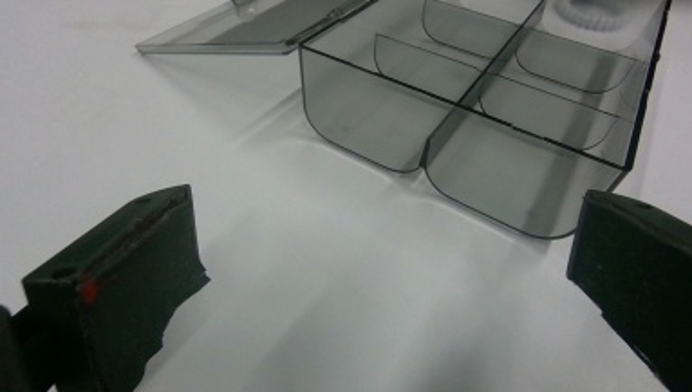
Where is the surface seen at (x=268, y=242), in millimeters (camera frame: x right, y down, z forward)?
(-29, 18, 147)

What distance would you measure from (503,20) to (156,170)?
0.244 m

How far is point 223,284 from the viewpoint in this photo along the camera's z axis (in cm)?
13.5

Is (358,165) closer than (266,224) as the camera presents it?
No

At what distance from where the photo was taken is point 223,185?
0.543 ft

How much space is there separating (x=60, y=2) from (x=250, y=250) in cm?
26.5

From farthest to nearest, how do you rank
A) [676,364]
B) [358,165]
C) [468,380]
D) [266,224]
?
[358,165], [266,224], [468,380], [676,364]

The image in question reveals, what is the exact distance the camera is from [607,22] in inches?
9.62

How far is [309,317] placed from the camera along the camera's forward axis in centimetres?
12.8

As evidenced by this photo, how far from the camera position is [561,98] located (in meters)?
0.213

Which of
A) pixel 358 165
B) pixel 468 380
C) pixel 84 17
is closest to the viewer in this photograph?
pixel 468 380

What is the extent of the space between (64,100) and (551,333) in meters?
0.245

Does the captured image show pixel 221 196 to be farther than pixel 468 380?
Yes

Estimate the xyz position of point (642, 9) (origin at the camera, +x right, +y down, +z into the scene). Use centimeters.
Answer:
(17.4, -10.9, 22.6)

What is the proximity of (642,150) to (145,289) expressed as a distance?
0.721 ft

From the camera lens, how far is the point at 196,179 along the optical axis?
6.58 inches

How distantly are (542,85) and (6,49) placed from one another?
1.040ft

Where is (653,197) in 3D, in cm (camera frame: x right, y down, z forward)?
(13.4, 0.1, 16.9)

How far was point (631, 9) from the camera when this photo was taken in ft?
0.755

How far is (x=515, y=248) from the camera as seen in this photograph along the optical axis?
0.148 metres

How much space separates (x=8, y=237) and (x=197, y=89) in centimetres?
10.8

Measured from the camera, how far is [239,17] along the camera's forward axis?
0.882 ft

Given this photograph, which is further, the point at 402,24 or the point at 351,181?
the point at 402,24
